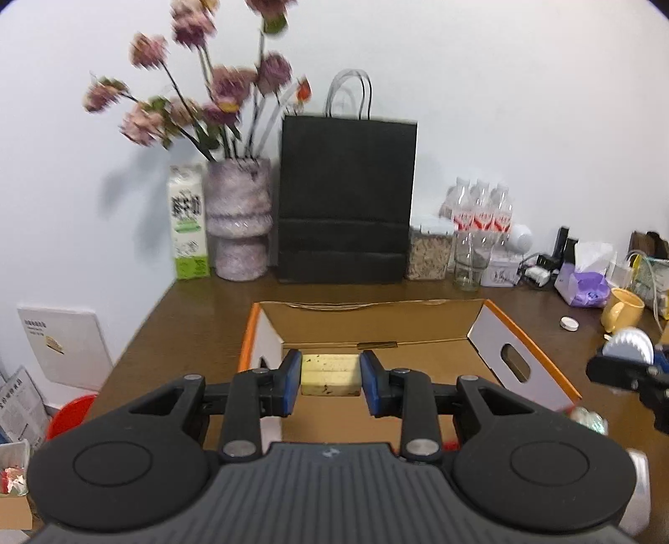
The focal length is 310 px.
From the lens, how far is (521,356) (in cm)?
32.6

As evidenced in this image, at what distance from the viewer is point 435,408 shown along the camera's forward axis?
77 mm

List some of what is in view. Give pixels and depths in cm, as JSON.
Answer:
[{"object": "box", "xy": [518, 355], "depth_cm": 33.4}]

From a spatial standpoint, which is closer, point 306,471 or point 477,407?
point 306,471

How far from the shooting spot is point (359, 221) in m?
0.593

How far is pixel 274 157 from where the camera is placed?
622 millimetres

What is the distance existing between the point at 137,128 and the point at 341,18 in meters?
0.489

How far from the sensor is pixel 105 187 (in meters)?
0.603

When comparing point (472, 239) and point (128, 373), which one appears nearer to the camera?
point (128, 373)

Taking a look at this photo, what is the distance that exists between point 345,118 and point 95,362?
1029 mm

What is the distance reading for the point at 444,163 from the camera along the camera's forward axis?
66.9 cm

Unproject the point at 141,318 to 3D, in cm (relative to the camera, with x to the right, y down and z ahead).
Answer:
(-53.6, 10.6, 75.5)

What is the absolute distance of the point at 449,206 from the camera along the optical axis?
0.687 metres

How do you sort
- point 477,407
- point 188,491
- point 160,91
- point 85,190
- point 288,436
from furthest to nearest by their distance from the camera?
point 85,190, point 160,91, point 288,436, point 477,407, point 188,491

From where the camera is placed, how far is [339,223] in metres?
0.591

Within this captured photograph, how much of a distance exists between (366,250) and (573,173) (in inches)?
28.38

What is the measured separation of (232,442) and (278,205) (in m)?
0.543

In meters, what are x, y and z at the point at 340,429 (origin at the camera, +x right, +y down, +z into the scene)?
(0.009, 0.153, 0.296)
